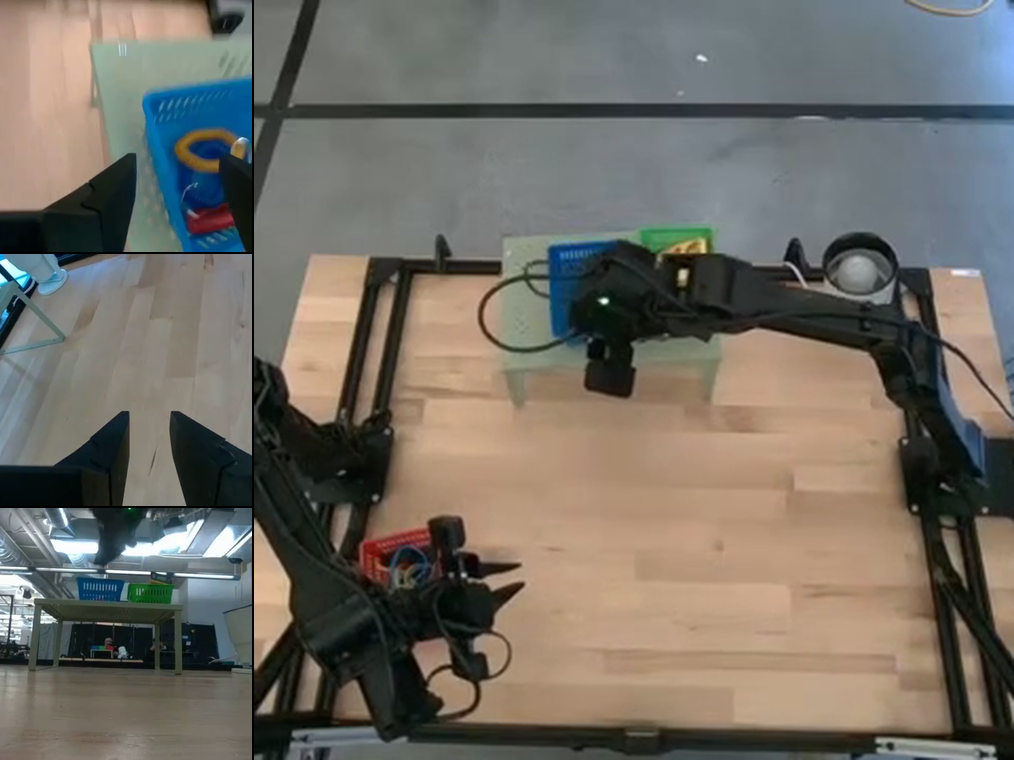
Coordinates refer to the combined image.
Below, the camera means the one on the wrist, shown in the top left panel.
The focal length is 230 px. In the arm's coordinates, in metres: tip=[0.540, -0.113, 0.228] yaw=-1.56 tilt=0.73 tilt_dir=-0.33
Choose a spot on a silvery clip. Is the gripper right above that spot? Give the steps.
Silvery clip: at (239, 146)
Going straight down, the gripper lands at: (141, 179)
Gap right in the picture ~ 0.078 m
Gap up in the picture ~ 0.027 m
Picture right, in the arm's axes = (cos(yaw), sin(yaw)) = (cos(-1.56), sin(-1.56)) = (0.011, -1.000)
Picture up, in the arm's axes = (-sin(yaw), cos(yaw)) = (1.000, 0.011)
Move = gap right * picture right + gap up * picture up = 0.078 * (0.011, -1.000) + 0.027 * (1.000, 0.011) = (0.028, -0.078) m
Target = tip + move = (0.540, -0.113) + (0.028, -0.078) = (0.568, -0.191) m
Length of the move = sqrt(0.028**2 + (-0.078)**2) = 0.083 m
Lined up (within 0.02 m)? 0.083 >= 0.02, so no
